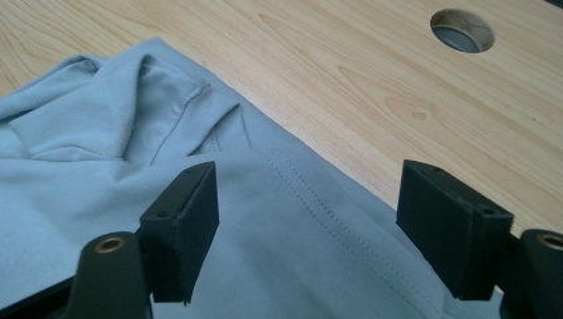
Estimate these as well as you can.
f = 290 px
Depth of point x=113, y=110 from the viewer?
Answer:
Roughly 134 millimeters from the viewpoint.
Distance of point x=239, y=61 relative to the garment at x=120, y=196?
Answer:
Approximately 119 millimeters.
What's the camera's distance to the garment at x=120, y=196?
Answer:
I'd say 120 millimeters.
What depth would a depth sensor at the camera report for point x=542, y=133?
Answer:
183 millimeters, roughly.
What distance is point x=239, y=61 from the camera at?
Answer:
Point x=239, y=61 sits about 197 millimeters away.
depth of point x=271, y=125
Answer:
Point x=271, y=125 sits about 158 millimeters away.
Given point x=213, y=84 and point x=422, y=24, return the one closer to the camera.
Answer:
The closer one is point x=213, y=84.
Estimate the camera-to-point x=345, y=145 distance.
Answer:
Close to 171 millimeters.
